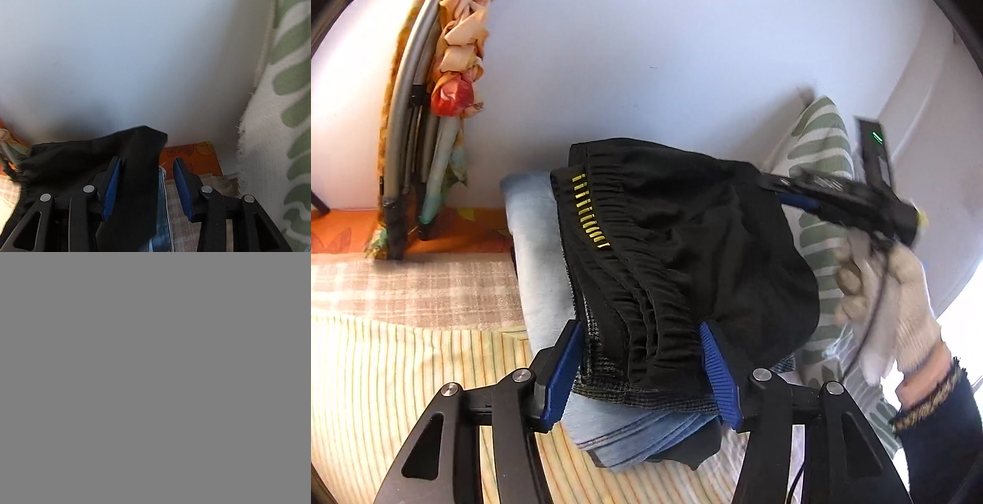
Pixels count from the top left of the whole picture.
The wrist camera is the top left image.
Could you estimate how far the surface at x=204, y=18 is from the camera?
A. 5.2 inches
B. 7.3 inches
A

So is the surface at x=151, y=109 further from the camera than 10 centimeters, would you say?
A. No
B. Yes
B

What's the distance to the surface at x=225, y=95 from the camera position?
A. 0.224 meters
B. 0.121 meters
A

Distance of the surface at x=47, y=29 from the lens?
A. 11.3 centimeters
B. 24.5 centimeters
A

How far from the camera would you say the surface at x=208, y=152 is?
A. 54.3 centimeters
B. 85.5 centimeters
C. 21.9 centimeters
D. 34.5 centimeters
D

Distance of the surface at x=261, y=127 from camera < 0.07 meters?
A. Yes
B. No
B

